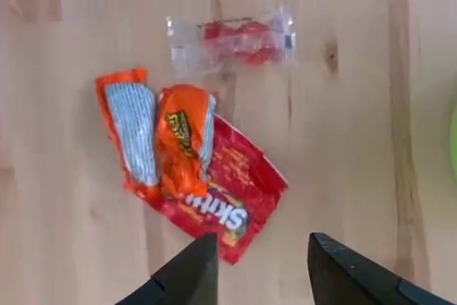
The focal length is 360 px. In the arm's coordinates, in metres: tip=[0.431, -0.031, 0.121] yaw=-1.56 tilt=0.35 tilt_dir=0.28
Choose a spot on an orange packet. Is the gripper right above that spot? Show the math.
Orange packet: at (186, 102)
Where the gripper would land: (273, 217)
Error right in the image ≈ -0.052 m
Error up in the image ≈ 0.070 m
Image right, in the arm's axes = (cos(yaw), sin(yaw)) = (cos(-1.56), sin(-1.56)) = (0.011, -1.000)
Image up, in the arm's axes = (-sin(yaw), cos(yaw)) = (1.000, 0.011)
Move = error right * image right + error up * image up = -0.052 * (0.011, -1.000) + 0.070 * (1.000, 0.011) = (0.069, 0.053) m
Target = tip + move = (0.431, -0.031) + (0.069, 0.053) = (0.500, 0.022) m
Length of the move = sqrt(0.069^2 + 0.053^2) = 0.087 m
Lined up (within 0.02 m)? 0.087 >= 0.02, so no
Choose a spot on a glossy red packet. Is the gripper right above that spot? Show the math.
Glossy red packet: at (230, 212)
Where the gripper would land: (273, 217)
Error right in the image ≈ -0.027 m
Error up in the image ≈ 0.003 m
Image right, in the arm's axes = (cos(yaw), sin(yaw)) = (cos(-1.56), sin(-1.56)) = (0.011, -1.000)
Image up, in the arm's axes = (-sin(yaw), cos(yaw)) = (1.000, 0.011)
Move = error right * image right + error up * image up = -0.027 * (0.011, -1.000) + 0.003 * (1.000, 0.011) = (0.003, 0.027) m
Target = tip + move = (0.431, -0.031) + (0.003, 0.027) = (0.434, -0.004) m
Length of the move = sqrt(0.003^2 + 0.027^2) = 0.027 m
Lined up (within 0.02 m)? 0.027 >= 0.02, so no
